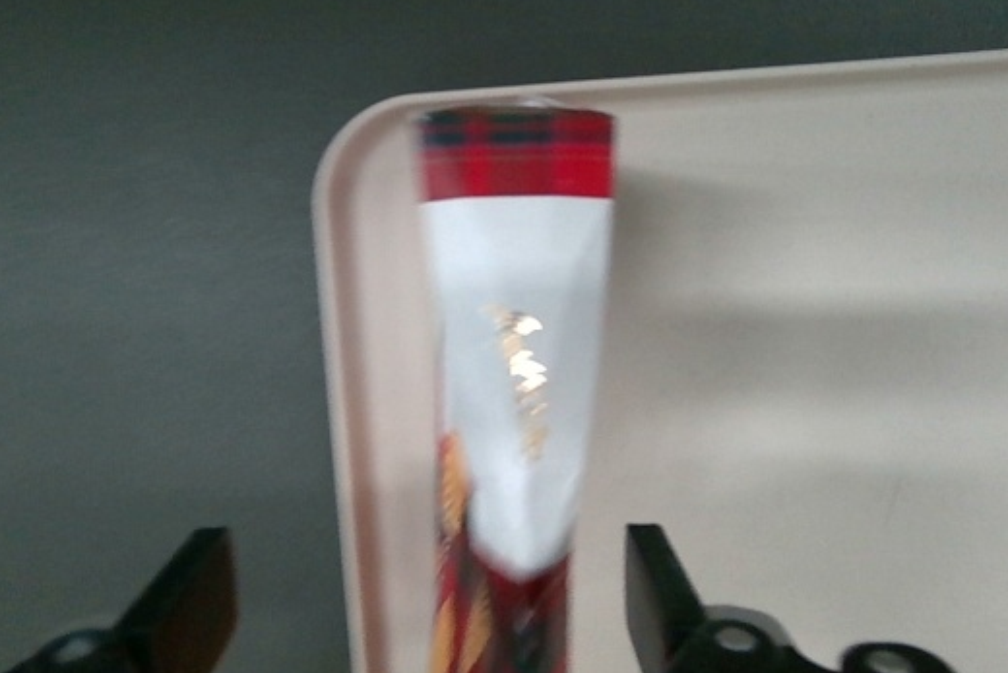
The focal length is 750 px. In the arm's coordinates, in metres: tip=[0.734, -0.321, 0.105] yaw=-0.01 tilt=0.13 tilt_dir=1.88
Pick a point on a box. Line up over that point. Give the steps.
Box: pixel (516, 406)
Spot straight below the gripper: (422, 539)
Gap right in the image ≈ 0.021 m
Gap up in the image ≈ 0.031 m
Image right, in the arm's axes = (cos(yaw), sin(yaw)) = (cos(-0.01), sin(-0.01)) = (1.000, -0.010)
Image up, in the arm's axes = (-sin(yaw), cos(yaw)) = (0.010, 1.000)
Move = gap right · image right + gap up · image up = 0.021 · (1.000, -0.010) + 0.031 · (0.010, 1.000) = (0.021, 0.031) m
Target = tip + move = (0.734, -0.321) + (0.021, 0.031) = (0.755, -0.290) m
Length of the move = √(0.021² + 0.031²) = 0.037 m
Lined up before moving (within 0.02 m)? 0.037 ≥ 0.02, so no
